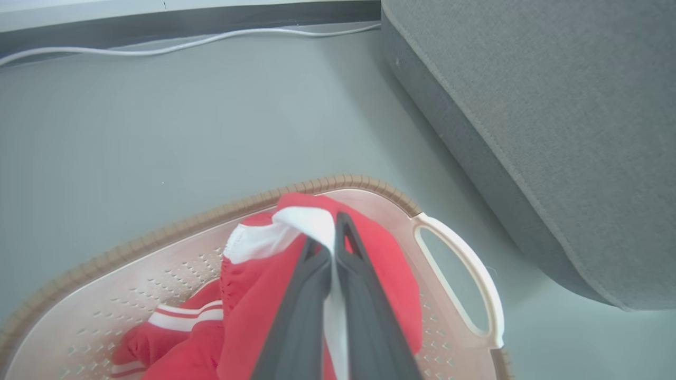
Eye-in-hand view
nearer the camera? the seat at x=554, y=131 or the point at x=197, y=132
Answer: the seat at x=554, y=131
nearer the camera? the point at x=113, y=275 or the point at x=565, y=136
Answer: the point at x=113, y=275
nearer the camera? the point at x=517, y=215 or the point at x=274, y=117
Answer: the point at x=517, y=215
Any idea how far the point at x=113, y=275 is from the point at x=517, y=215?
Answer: around 425 millimeters
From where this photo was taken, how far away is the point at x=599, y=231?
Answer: around 263 millimeters
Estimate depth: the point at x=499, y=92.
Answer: around 299 millimeters
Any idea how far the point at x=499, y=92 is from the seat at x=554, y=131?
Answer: around 74 millimeters
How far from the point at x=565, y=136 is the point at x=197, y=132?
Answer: around 461 millimeters
